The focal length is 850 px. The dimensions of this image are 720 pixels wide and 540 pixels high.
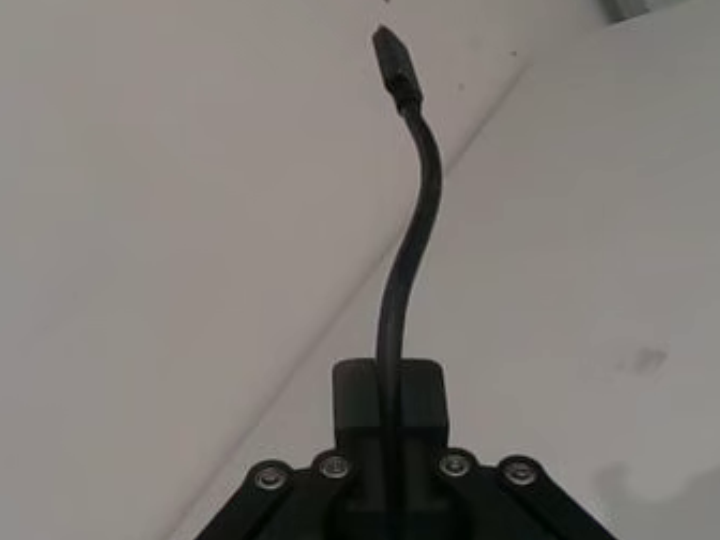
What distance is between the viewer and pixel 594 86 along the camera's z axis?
2.897 ft

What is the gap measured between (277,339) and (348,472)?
516 mm

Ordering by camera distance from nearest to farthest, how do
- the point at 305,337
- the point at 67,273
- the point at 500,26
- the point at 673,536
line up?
the point at 673,536, the point at 67,273, the point at 305,337, the point at 500,26

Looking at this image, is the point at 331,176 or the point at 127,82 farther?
the point at 331,176

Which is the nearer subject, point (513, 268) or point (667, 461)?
point (667, 461)

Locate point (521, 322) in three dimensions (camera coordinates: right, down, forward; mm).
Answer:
(110, 36, 576)

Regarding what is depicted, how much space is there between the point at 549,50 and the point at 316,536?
96.5 cm

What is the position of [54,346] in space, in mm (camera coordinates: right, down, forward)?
(-190, 47, 521)

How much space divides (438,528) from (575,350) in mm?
402

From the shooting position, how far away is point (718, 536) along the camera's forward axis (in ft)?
1.175

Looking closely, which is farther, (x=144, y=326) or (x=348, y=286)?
(x=348, y=286)

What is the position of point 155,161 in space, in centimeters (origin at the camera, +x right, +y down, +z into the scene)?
(-14.3, -7.5, 59.5)

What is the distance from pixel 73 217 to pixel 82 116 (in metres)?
0.068

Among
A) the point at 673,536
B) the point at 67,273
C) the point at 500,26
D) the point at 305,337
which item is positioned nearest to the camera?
the point at 673,536

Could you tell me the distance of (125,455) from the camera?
543mm

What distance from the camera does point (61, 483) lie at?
50.8 cm

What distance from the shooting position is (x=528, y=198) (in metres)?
0.739

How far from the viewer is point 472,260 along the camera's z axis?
684mm

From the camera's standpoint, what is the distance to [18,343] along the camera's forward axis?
504 millimetres

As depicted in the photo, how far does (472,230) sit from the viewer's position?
732mm

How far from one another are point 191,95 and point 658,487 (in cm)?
42.0

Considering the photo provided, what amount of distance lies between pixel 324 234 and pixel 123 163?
19.3 cm

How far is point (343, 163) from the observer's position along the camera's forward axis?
73.8 centimetres
